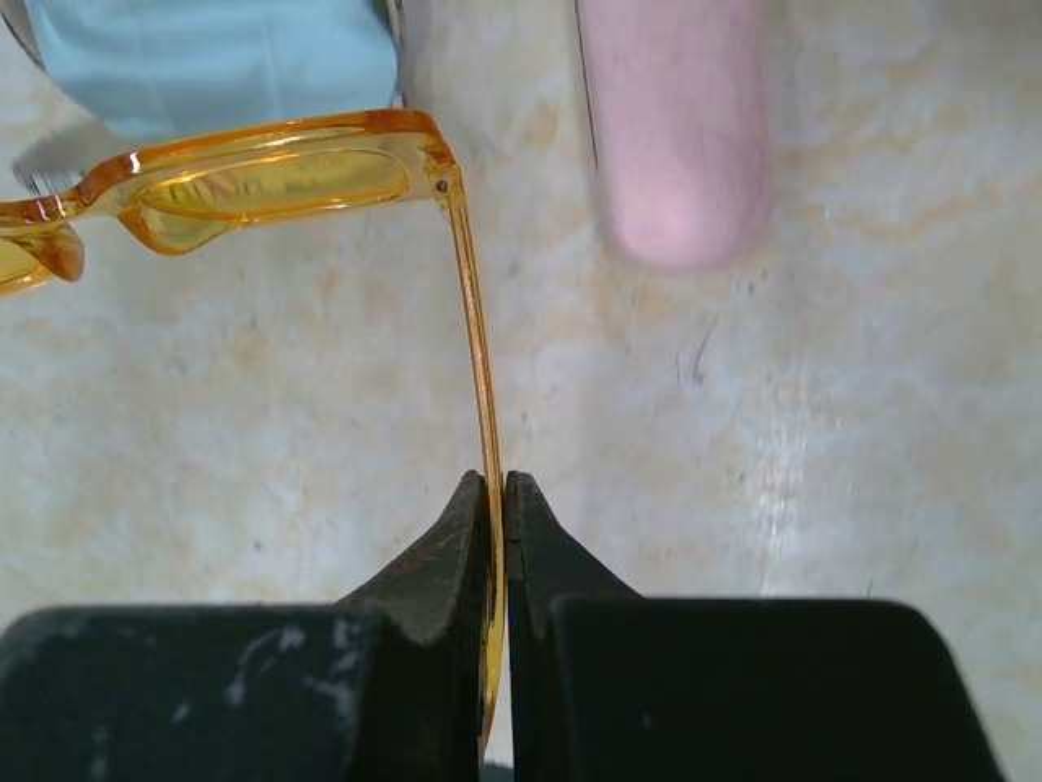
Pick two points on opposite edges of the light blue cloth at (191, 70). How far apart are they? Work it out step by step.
True size ≈ 13.7 cm
Endpoints: (48, 70), (396, 70)
Apparent size = 396 − 48 = 348 px
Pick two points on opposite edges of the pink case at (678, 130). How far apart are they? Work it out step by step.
True size ≈ 6.0 cm
Endpoints: (594, 138), (766, 122)
Apparent size = √((766 − 594)² + (138 − 122)²) = 173 px
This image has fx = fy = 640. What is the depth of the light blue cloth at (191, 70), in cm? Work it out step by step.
Distance from the camera = focal length × true size ÷ apparent size = 640 × 13.7 ÷ 348 = 25.2 cm
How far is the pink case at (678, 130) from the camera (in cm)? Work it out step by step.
Distance from the camera = focal length × true size ÷ apparent size = 640 × 6.0 ÷ 173 = 22.2 cm
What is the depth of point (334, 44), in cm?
25.1
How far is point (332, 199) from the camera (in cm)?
13.0
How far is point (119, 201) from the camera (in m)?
0.116
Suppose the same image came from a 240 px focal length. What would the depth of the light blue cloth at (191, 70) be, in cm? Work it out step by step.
Distance from the camera = focal length × true size ÷ apparent size = 240 × 13.7 ÷ 348 = 9.4 cm
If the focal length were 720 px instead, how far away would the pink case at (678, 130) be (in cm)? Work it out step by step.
Distance from the camera = focal length × true size ÷ apparent size = 720 × 6.0 ÷ 173 = 25.0 cm
